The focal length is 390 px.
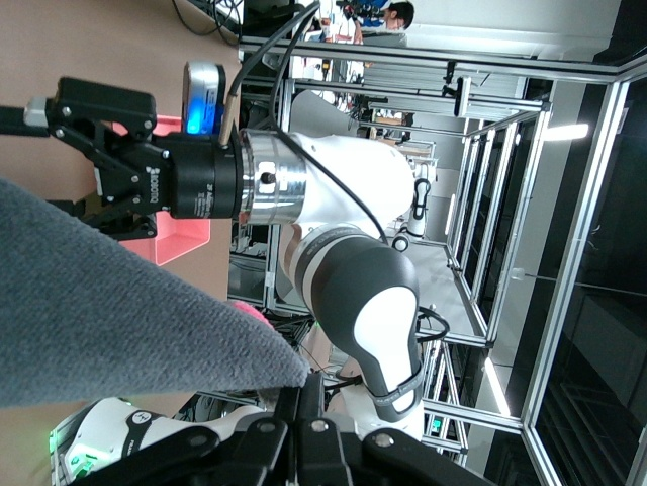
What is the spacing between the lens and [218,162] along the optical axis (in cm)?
35.3

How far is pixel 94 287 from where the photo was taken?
0.513 feet

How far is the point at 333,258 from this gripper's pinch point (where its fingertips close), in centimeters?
21.6

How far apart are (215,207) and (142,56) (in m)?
0.699

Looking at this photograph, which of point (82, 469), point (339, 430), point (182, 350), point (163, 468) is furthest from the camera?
point (82, 469)

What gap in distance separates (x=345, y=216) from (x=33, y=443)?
0.776 metres

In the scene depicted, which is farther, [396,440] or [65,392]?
[65,392]

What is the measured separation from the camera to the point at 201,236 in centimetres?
109.6

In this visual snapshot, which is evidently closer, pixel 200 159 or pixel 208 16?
pixel 200 159

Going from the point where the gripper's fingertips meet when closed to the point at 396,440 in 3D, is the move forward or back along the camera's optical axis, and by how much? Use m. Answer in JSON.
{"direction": "back", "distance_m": 0.055}

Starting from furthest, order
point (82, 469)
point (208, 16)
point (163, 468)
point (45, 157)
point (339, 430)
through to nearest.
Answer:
point (208, 16) → point (82, 469) → point (45, 157) → point (339, 430) → point (163, 468)

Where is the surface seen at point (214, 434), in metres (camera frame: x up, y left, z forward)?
(-0.054, 0.032, 0.112)

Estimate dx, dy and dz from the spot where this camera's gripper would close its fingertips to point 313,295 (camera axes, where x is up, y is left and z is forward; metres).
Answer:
(0.016, 0.002, 0.216)

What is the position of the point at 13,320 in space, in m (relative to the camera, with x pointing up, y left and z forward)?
(-0.028, 0.119, 0.147)

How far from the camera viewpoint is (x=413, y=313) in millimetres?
382

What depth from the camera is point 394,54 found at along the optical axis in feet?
4.036

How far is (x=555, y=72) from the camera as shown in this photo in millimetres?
1249

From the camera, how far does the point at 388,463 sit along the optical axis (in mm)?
100

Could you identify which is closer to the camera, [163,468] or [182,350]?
[163,468]

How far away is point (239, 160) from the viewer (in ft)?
1.163

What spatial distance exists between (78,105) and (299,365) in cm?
30.4

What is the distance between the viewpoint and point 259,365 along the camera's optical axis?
5.80 inches

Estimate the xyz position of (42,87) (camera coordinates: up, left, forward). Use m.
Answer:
(0.265, 0.470, 0.644)

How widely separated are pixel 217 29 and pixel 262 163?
99.9cm

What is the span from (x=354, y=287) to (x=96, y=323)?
0.234 metres

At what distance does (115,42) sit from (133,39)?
0.059 metres

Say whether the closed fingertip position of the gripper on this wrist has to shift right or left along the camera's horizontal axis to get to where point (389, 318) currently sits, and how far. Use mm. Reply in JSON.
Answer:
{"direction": "right", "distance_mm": 69}
